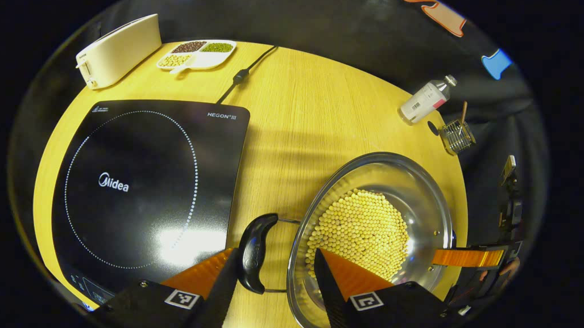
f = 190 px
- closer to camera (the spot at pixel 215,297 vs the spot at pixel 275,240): The spot at pixel 215,297
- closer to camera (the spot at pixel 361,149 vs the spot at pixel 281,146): The spot at pixel 281,146
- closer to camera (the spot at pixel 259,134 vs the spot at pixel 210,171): The spot at pixel 210,171
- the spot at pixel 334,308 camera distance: 0.07 m
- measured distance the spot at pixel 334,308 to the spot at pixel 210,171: 0.16 m
